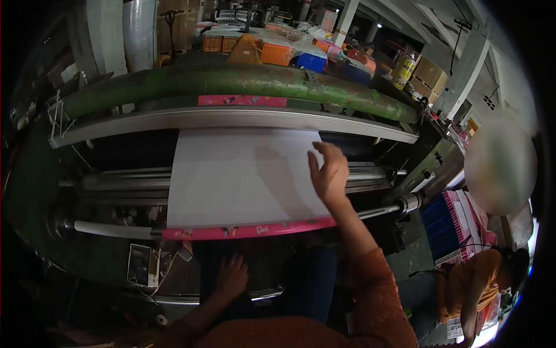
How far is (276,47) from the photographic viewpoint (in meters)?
2.84

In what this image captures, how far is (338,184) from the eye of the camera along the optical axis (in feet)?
1.05

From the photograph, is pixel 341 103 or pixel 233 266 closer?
pixel 341 103

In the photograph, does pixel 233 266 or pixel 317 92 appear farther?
pixel 233 266

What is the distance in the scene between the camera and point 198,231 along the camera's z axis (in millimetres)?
337

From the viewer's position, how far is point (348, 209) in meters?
0.32

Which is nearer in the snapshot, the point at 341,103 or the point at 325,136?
the point at 341,103

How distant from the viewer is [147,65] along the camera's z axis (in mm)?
1731

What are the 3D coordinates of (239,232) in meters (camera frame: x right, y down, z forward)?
(-0.069, 0.116, 0.356)

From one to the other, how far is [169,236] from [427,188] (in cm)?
260.6

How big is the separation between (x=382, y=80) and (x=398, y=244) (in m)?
0.71

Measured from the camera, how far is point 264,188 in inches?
17.97

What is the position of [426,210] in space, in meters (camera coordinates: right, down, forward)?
(1.872, 0.398, 1.519)

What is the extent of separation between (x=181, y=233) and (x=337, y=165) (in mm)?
341

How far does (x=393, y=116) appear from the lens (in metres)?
0.46

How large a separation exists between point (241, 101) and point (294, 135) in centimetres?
42.7

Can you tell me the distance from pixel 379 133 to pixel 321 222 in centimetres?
30.4

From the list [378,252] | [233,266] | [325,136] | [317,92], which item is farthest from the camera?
[325,136]

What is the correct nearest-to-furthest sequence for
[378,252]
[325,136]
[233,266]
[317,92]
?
[378,252], [317,92], [233,266], [325,136]

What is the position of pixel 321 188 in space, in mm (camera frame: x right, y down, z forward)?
(94, 21, 331)

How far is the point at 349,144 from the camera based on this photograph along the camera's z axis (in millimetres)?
636

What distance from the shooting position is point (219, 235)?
1.124 ft

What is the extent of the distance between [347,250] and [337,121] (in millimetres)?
296
